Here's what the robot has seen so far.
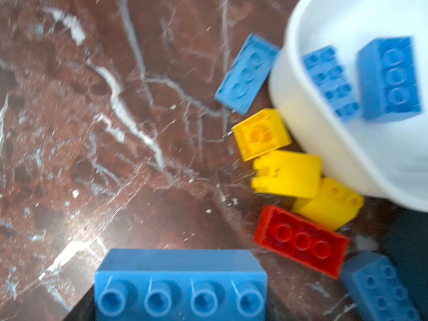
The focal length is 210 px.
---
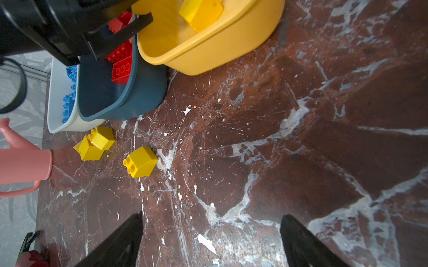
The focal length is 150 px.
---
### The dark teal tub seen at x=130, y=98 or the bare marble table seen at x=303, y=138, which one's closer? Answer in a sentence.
Of the two, the bare marble table seen at x=303, y=138 and the dark teal tub seen at x=130, y=98, the one nearest the camera is the bare marble table.

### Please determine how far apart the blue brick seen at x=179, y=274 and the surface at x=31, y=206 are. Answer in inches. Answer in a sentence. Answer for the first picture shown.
The direct distance between the blue brick seen at x=179, y=274 and the surface at x=31, y=206 works out to 7.3 inches.

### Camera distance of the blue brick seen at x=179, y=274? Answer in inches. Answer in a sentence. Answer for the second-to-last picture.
The blue brick seen at x=179, y=274 appears at a camera distance of 2.8 inches.

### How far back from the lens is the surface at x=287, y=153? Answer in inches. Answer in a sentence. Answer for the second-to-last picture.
The surface at x=287, y=153 is at a depth of 7.1 inches.

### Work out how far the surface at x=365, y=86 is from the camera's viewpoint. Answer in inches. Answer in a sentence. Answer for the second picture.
The distance between the lens and the surface at x=365, y=86 is 4.9 inches.

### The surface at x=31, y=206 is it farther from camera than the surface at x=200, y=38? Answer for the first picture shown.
no

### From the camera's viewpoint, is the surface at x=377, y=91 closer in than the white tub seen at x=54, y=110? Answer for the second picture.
yes

